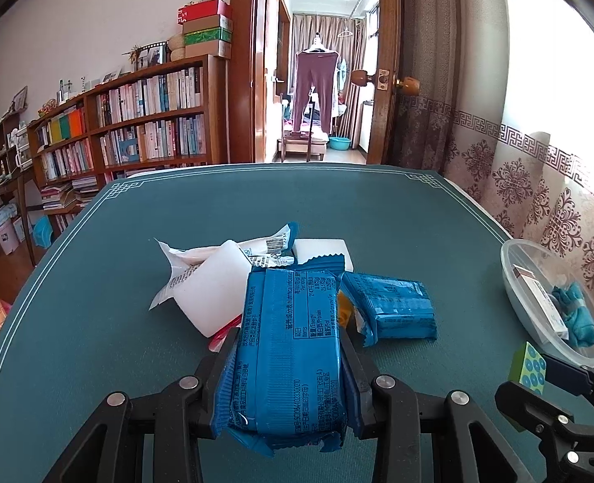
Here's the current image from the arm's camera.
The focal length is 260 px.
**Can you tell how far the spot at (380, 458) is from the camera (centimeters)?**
4.4cm.

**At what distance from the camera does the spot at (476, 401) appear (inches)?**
5.3in.

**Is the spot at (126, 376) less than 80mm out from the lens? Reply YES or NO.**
NO.

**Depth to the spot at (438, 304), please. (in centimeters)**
22.3cm.

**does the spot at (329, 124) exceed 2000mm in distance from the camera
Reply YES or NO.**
YES.

